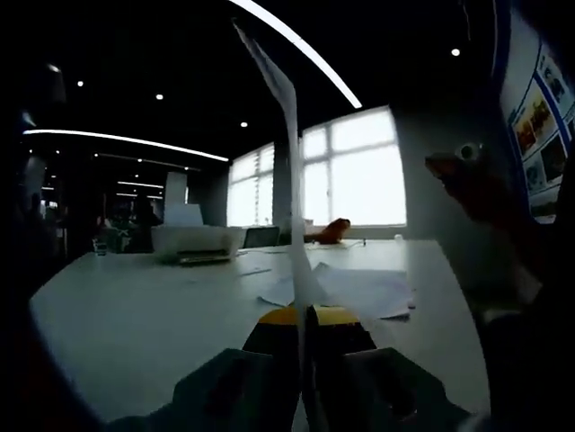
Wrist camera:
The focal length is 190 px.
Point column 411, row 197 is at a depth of 212 cm.
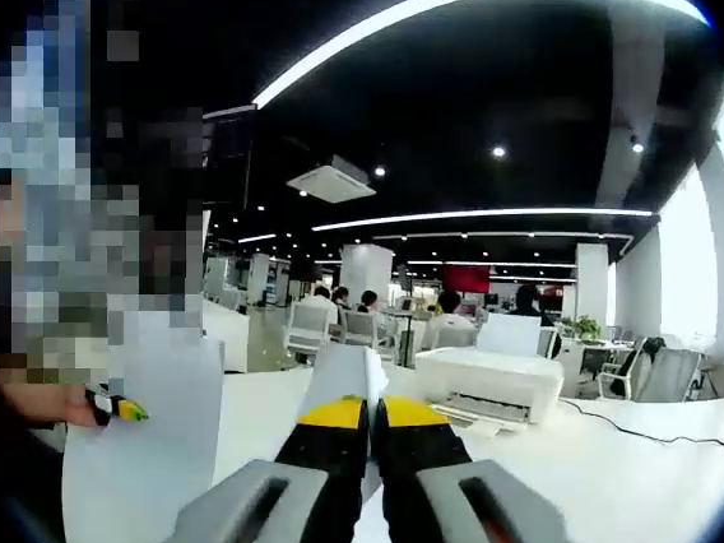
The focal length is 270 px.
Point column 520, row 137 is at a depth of 233 cm.
